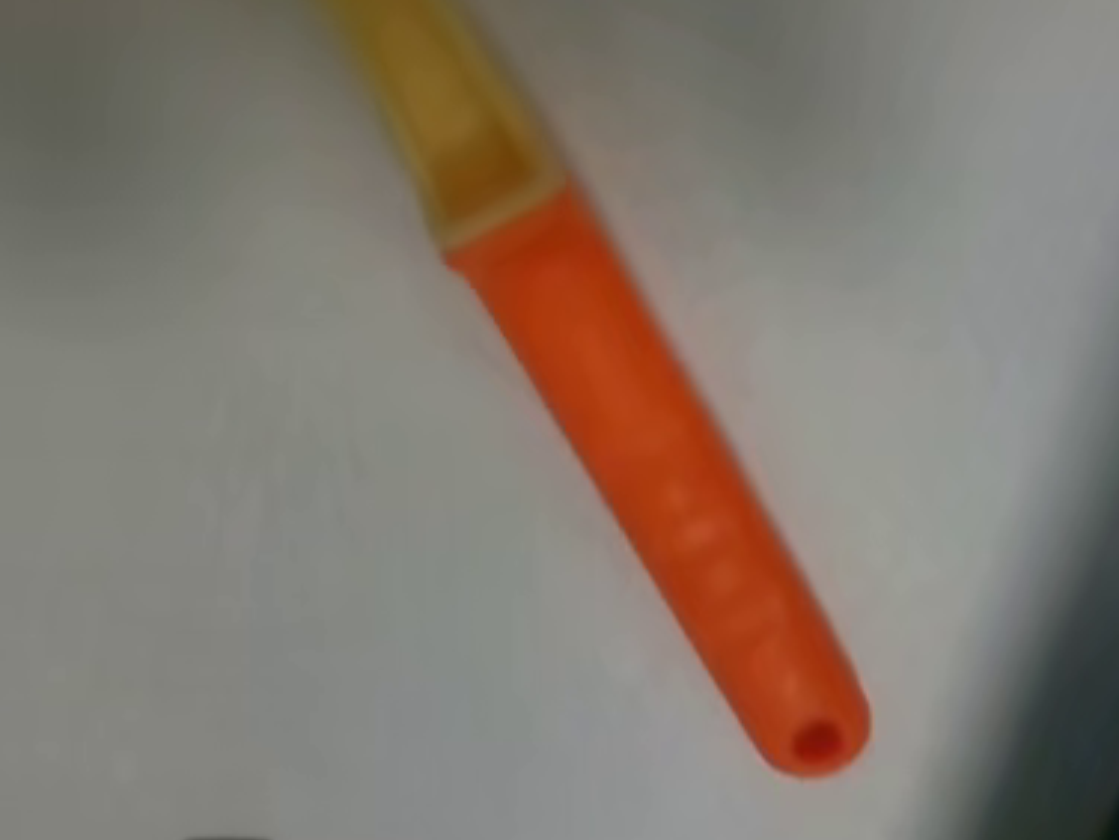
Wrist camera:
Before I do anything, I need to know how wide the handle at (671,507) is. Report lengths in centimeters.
Around 1.4 cm

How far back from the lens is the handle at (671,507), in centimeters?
Around 19.3 cm

